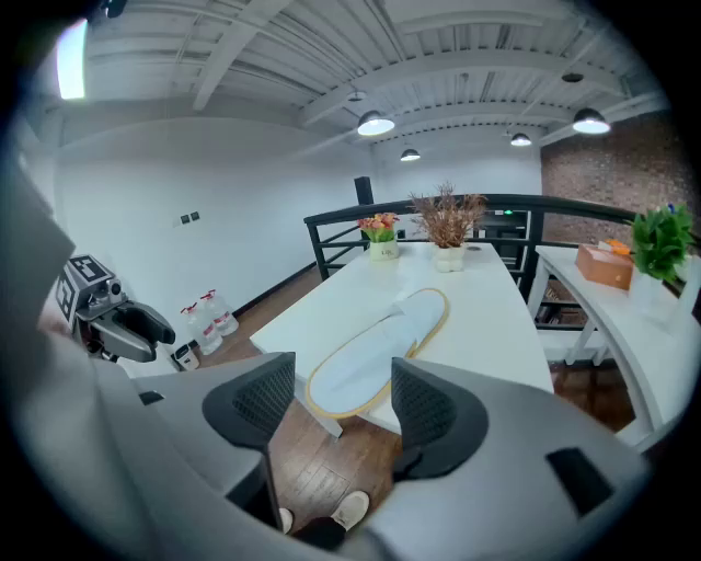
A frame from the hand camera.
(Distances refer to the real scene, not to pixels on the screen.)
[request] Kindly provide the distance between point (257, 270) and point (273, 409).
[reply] 259.1 cm
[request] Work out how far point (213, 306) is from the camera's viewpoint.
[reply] 162.5 cm
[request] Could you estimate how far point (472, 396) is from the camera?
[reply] 4.4 cm
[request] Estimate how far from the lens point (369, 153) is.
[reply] 466.1 cm
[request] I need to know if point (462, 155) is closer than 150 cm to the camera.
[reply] No
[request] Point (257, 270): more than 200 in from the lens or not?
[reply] No
